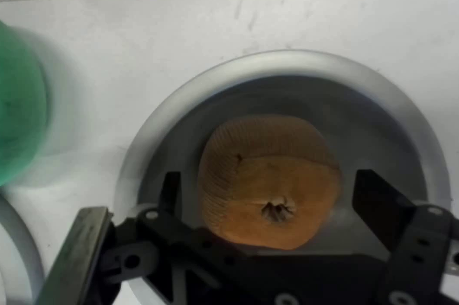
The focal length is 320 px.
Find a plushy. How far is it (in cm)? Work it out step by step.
Location: (268, 189)
Opposite edges: (198, 171), (340, 190)
Span in the image = sqrt((340 - 198)**2 + (190 - 171)**2) = 143 px
Actual span ~ 6.4 cm
Distance = focal length * actual span / span in the image = 320 * 6.4 / 143 = 14.3 cm
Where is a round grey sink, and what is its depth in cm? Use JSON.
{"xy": [294, 62], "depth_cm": 13.8}
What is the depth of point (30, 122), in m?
0.118
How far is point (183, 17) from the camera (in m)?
0.138
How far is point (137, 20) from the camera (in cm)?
13.7
